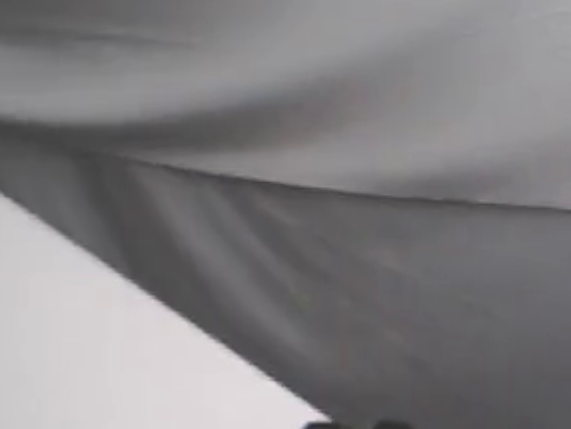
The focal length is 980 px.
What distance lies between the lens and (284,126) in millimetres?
1340

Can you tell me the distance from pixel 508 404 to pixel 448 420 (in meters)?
0.100

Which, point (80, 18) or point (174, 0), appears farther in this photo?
point (80, 18)

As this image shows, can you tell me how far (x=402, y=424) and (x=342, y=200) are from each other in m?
0.344

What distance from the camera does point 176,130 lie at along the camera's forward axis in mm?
1428

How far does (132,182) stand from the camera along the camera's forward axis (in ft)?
5.011

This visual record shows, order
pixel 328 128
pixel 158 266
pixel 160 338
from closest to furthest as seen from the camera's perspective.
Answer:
1. pixel 160 338
2. pixel 328 128
3. pixel 158 266

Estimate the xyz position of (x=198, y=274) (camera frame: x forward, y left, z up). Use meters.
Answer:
(1.524, 0.134, -0.093)

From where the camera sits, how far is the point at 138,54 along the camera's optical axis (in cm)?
141.7

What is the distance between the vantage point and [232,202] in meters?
1.446

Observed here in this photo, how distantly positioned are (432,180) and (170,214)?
451 mm

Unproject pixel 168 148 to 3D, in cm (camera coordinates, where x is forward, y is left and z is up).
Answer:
(145.8, 17.0, 9.5)

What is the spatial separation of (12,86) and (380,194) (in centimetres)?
62.1

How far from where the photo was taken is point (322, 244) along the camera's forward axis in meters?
1.384

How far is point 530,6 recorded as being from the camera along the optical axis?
43.33 inches

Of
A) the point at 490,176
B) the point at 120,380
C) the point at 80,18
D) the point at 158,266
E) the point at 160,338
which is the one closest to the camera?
the point at 120,380

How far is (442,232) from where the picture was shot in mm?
1270

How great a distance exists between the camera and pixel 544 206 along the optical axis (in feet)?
3.859

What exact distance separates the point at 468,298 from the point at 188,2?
1.764 feet

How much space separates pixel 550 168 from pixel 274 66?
0.383m

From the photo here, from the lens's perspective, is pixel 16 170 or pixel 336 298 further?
pixel 16 170

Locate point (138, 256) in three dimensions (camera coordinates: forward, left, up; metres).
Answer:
(1.573, 0.231, -0.067)
